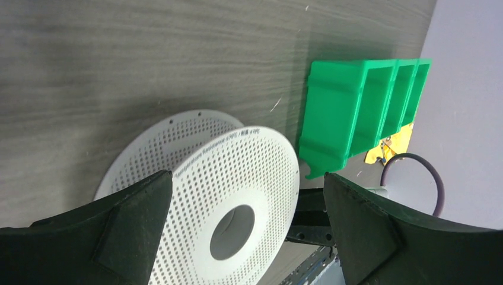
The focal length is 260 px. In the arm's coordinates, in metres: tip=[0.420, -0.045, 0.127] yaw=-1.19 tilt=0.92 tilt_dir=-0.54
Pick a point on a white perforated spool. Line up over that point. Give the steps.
White perforated spool: pixel (158, 151)
Going straight down, the gripper lands at: (205, 155)
Gap right in the image ~ -0.003 m
Gap up in the image ~ -0.015 m
Image right, in the arm's axes = (cos(yaw), sin(yaw)) = (cos(-1.19), sin(-1.19)) = (0.372, -0.928)
Image up, in the arm's axes = (-sin(yaw), cos(yaw)) = (0.928, 0.372)
Move = gap right * image right + gap up * image up = -0.003 * (0.372, -0.928) + (-0.015) * (0.928, 0.372) = (-0.015, -0.003) m
New position = tip + move = (0.420, -0.045) + (-0.015, -0.003) = (0.405, -0.048) m
Distance to move = sqrt((-0.015)**2 + (-0.003)**2) = 0.015 m
Lined up already (within 0.02 m)? 0.015 < 0.02, so yes
